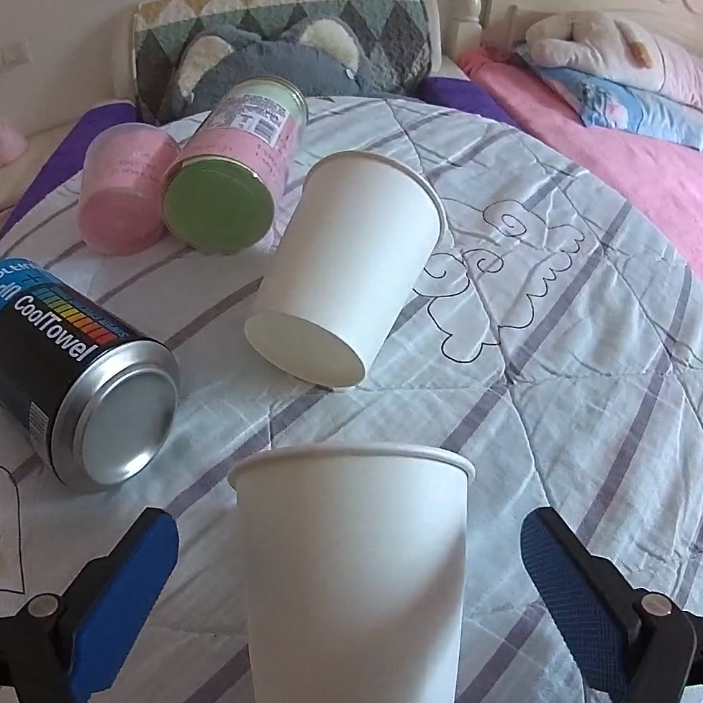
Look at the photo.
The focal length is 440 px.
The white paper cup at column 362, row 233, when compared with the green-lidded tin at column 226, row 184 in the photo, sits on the right.
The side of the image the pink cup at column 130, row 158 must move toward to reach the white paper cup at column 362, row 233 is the right.
